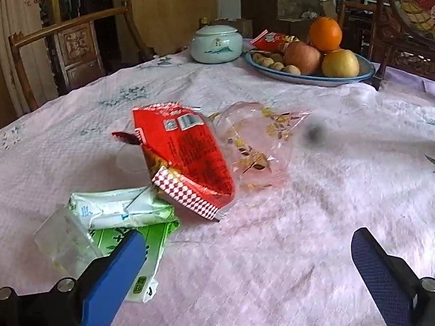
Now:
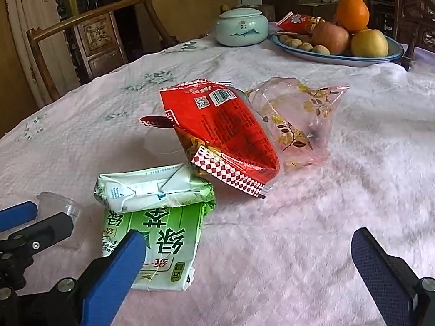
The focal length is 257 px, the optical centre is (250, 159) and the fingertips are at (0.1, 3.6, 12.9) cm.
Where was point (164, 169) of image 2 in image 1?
[129, 191]
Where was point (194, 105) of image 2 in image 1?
[163, 127]
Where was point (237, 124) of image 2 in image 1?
[199, 149]
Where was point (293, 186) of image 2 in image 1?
[254, 207]
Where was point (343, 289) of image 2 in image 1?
[298, 304]
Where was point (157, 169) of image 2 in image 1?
[123, 191]
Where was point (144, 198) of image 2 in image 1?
[110, 218]
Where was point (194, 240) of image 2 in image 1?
[156, 257]
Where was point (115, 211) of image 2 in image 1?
[85, 227]
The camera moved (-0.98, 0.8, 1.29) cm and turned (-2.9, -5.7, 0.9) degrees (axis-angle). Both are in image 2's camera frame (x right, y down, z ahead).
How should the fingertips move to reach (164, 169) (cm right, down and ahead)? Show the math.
Same point in image 1: (129, 191)
Lens distortion: too large to triangulate
Depth: about 14.9 cm
Right of the camera: about -5.2 cm
Down from the camera: about 0.5 cm
From the fingertips = (right, down, depth) - fingertips = (-5.2, 0.5, 14.9) - (0.1, 3.6, 12.9) = (-5.3, -3.1, 2.0) cm
Is that point where the fingertips would close? no
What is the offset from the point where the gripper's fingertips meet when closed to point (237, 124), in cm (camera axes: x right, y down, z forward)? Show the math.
Same point in image 1: (199, 149)
Lens distortion: small
Corrected for the turn = (199, 149) rotated by (2.9, 5.7, -0.9) degrees = (225, 137)
Shift in y = 137 - 124 = 13 px
Pixels from centre = 137 - 159 = -22 px
Depth = (focal length * move down - pixels from centre * move ahead) / shift = (257 * 0.8 - (-22) * 1.29) / 13 = (205.6 - (-28.38)) / 13 = 233.98 / 13 = 18.0 cm
Right of the camera = (x - centre x) * depth / focal length = (237 - 250) * 18.0 / 257 = -0.9 cm
Down from the camera = (y - centre y) * depth / focal length = (124 - 159) * 18.0 / 257 = -2.5 cm
From the fingertips = (right, down, depth) - fingertips = (-0.9, -2.5, 18.0) - (0.1, 3.6, 12.9) = (-1.0, -6.1, 5.1) cm
Is that point where the fingertips would close? no
